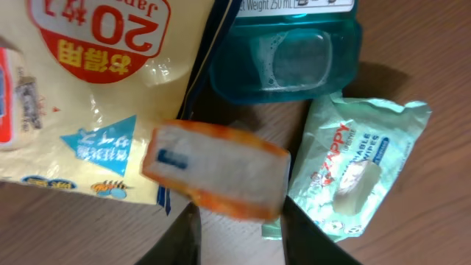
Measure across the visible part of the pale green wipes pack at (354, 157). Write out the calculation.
Actual size ~ 6.7 cm
Opposite edges: (304, 130), (395, 180)
Size in the image = sqrt((395 - 304)**2 + (180 - 130)**2) = 104 px
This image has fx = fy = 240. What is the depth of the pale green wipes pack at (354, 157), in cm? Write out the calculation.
Depth = focal length * actual size / size in the image = 240 * 6.7 / 104 = 15.5 cm
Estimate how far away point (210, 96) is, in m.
0.146
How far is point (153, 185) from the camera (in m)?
0.123
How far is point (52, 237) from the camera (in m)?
0.166
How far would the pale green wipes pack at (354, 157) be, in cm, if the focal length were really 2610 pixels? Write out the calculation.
Depth = focal length * actual size / size in the image = 2610 * 6.7 / 104 = 168.1 cm
